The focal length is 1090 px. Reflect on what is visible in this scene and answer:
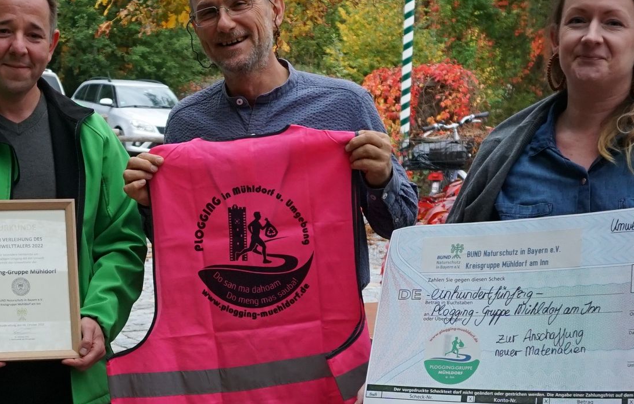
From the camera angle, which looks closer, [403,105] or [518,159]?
[518,159]

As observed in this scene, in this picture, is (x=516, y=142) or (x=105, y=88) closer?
(x=516, y=142)

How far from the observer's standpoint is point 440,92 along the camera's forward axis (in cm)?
1574

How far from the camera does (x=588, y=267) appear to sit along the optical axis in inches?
106

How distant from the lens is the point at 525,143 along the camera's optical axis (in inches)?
113

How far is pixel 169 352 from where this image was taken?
9.77ft

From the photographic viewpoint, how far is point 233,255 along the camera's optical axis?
3009 mm

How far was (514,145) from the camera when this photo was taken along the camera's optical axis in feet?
9.40

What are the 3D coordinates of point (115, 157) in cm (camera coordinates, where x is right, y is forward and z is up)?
(-60, 320, 13)

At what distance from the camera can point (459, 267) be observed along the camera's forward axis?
2.83 m

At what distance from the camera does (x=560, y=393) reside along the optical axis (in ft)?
8.76

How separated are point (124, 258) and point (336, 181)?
0.67m

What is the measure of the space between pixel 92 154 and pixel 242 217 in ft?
1.61

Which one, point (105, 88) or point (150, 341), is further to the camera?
point (105, 88)

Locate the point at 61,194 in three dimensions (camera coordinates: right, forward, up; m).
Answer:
(-0.74, 3.11, 0.02)

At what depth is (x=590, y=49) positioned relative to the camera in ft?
8.87

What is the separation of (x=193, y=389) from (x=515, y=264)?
0.93 metres

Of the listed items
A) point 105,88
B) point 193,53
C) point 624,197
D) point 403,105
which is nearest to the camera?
point 624,197

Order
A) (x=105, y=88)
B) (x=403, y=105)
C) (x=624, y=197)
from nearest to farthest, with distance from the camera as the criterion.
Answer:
(x=624, y=197) < (x=403, y=105) < (x=105, y=88)

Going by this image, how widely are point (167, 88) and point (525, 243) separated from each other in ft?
71.3

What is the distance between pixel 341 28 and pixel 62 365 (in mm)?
18597

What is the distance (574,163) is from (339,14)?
20.3m

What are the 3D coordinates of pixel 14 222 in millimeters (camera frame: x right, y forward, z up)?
(-835, 2944, -55)
